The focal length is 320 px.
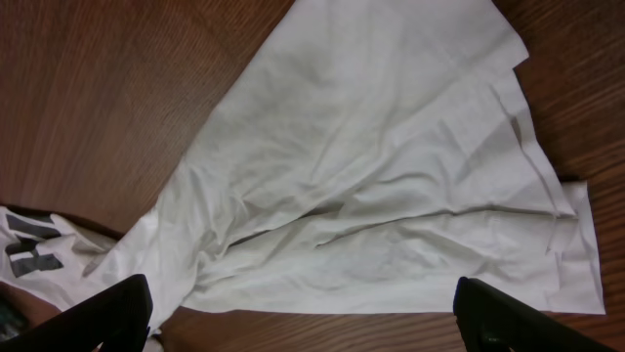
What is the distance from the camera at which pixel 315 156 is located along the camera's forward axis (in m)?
0.20

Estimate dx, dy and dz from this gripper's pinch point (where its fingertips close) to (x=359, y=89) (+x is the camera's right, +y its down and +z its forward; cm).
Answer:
(2.7, -8.0, 7.3)

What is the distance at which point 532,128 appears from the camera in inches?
5.82

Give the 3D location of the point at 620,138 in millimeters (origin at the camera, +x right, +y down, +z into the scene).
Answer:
(138, -16, 139)

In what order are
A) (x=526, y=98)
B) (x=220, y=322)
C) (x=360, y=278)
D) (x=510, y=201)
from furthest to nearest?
(x=220, y=322)
(x=360, y=278)
(x=510, y=201)
(x=526, y=98)

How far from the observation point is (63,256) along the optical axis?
1.141 feet

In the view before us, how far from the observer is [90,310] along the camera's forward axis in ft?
0.23

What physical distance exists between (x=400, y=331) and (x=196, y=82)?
238mm

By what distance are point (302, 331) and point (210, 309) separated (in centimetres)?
10.1

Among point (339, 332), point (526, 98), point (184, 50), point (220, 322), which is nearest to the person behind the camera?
point (526, 98)

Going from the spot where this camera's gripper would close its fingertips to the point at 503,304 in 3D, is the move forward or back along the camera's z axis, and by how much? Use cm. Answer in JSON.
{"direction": "back", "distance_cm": 2.1}

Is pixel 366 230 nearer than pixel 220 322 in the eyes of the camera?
Yes

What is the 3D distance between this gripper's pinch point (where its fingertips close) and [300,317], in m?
0.21

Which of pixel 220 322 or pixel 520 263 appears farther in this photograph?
pixel 220 322

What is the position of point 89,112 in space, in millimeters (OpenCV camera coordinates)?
(-176, -50, 251)

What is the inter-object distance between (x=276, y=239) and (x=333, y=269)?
4.8 cm

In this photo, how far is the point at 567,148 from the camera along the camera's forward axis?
14.8cm

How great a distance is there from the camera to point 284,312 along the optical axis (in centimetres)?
28.7

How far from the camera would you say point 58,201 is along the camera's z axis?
33.5cm

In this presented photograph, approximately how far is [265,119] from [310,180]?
0.05 meters

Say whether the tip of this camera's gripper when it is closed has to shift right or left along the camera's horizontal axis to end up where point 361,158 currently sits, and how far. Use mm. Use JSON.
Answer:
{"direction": "right", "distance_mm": 31}

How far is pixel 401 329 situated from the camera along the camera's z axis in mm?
247

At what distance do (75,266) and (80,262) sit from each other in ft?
0.08

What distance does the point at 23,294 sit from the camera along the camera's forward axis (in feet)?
1.70

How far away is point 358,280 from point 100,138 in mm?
238

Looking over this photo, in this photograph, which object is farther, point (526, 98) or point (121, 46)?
point (121, 46)

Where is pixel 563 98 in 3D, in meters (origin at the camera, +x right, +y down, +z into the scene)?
(0.113, -0.034, 0.139)
